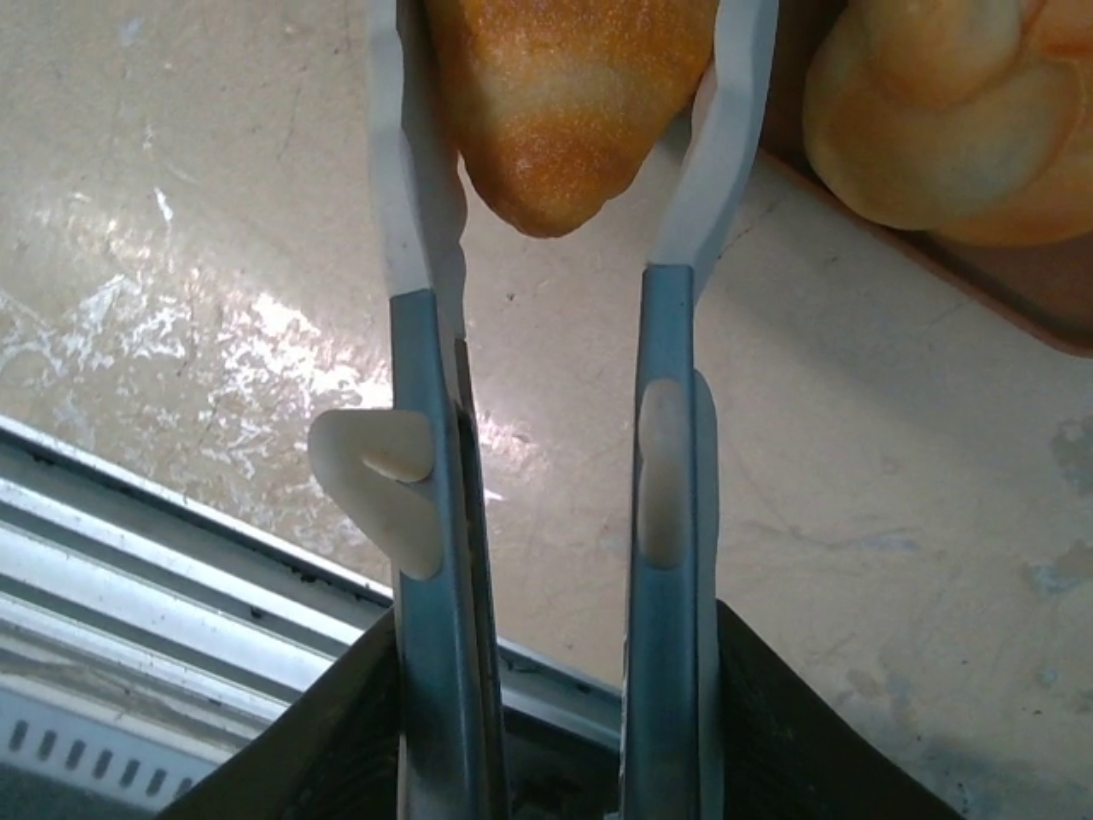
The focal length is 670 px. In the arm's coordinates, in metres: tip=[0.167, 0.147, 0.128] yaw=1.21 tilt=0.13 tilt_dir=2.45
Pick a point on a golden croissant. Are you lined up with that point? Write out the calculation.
Golden croissant: pixel (564, 101)
Going straight down, the gripper lands at: (541, 372)
Error right in the image ≈ 0.004 m
Error up in the image ≈ 0.072 m
Image right, in the arm's axes = (cos(yaw), sin(yaw)) = (cos(1.21), sin(1.21)) = (0.353, 0.936)
Image up, in the arm's axes = (-sin(yaw), cos(yaw)) = (-0.936, 0.353)
Move = error right × image right + error up × image up = 0.004 × (0.353, 0.936) + 0.072 × (-0.936, 0.353) = (-0.066, 0.029) m
New position = tip + move = (0.167, 0.147) + (-0.066, 0.029) = (0.101, 0.176) m
Length of the move = √((-0.066)² + 0.029²) = 0.072 m
Lined up (within 0.02 m)? 0.072 ≥ 0.02, so no
